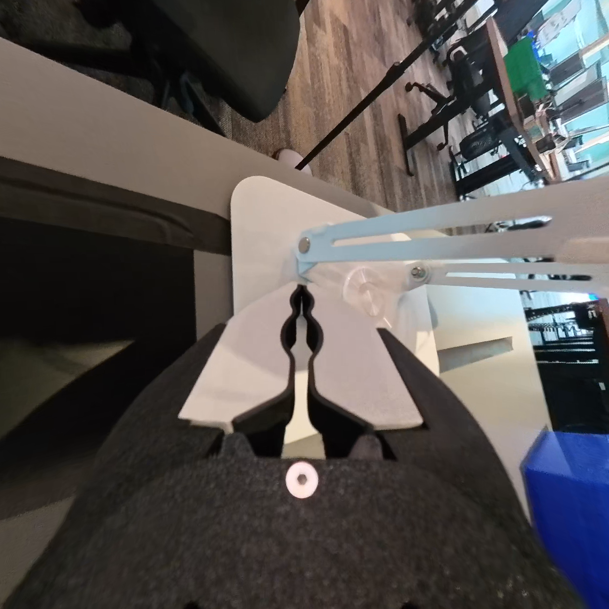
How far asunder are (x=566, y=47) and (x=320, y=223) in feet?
24.863

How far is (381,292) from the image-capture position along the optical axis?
0.217m

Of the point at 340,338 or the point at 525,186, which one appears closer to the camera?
the point at 340,338

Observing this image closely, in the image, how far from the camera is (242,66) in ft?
1.845

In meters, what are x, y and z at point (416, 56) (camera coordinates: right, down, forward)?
(0.343, -0.759, 0.782)

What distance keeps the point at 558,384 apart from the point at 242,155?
6.417ft

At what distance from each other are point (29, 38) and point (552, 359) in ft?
9.716

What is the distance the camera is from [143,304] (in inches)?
4.64

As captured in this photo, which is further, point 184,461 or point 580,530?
point 580,530

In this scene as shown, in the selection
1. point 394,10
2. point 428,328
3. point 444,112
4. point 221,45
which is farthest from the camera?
point 394,10

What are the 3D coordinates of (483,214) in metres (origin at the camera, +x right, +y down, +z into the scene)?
(0.060, -0.030, 0.086)

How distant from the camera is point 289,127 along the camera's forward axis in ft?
4.300

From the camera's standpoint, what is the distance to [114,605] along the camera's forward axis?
0.036 metres

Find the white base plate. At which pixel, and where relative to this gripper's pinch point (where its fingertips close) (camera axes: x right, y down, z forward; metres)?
(263, 230), offset (-0.025, -0.038, 0.021)

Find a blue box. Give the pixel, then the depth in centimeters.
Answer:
[570, 487], 34.2 centimeters

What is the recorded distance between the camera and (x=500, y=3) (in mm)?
1852

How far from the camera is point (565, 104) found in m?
2.354

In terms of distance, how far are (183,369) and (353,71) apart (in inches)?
98.05

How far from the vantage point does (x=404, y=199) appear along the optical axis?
1.966m
